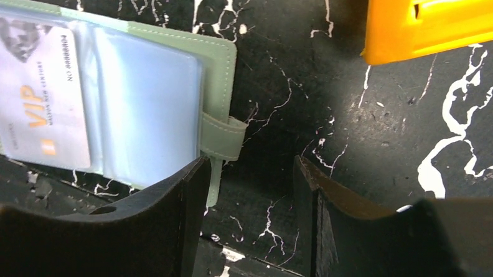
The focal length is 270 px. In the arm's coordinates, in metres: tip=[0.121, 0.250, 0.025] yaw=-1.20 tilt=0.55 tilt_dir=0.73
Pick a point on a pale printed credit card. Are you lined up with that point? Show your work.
Pale printed credit card: at (43, 124)
Where the gripper would land: (255, 152)
Error right in the image ≈ -0.127 m
Error up in the image ≈ 0.015 m
Image right, in the arm's axes = (cos(yaw), sin(yaw)) = (cos(-1.20), sin(-1.20)) = (0.362, -0.932)
Image up, in the arm's axes = (-sin(yaw), cos(yaw)) = (0.932, 0.362)
Move = error right × image right + error up × image up = -0.127 × (0.362, -0.932) + 0.015 × (0.932, 0.362) = (-0.032, 0.124) m
Goal = tip + move = (0.121, 0.250) + (-0.032, 0.124) = (0.089, 0.374) m
Length of the move = √((-0.032)² + 0.124²) = 0.128 m
Lined up (within 0.02 m)? 0.128 ≥ 0.02, so no
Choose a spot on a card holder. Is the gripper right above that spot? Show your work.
Card holder: at (204, 56)
Where the gripper would land: (255, 152)
Error right in the image ≈ -0.026 m
Error up in the image ≈ 0.055 m
Image right, in the arm's axes = (cos(yaw), sin(yaw)) = (cos(-1.20), sin(-1.20)) = (0.362, -0.932)
Image up, in the arm's axes = (-sin(yaw), cos(yaw)) = (0.932, 0.362)
Move = error right × image right + error up × image up = -0.026 × (0.362, -0.932) + 0.055 × (0.932, 0.362) = (0.042, 0.044) m
Goal = tip + move = (0.121, 0.250) + (0.042, 0.044) = (0.163, 0.294) m
Length of the move = √(0.042² + 0.044²) = 0.061 m
Lined up (within 0.02 m)? 0.061 ≥ 0.02, so no
